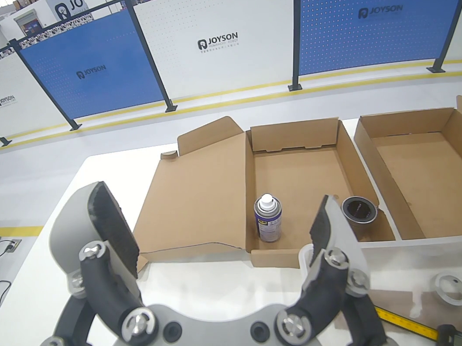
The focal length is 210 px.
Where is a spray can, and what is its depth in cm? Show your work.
Position in the image: (267, 208)
Edge pixels: (255, 217), (280, 217)
Apparent size = 280 - 255 = 25 px
Physical size ≈ 3.9 cm
Distance = focal length · physical size / apparent size = 210 · 3.9 / 25 = 32.8 cm
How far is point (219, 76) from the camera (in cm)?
230.3
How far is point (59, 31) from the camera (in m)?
2.027
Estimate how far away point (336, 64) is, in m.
2.115
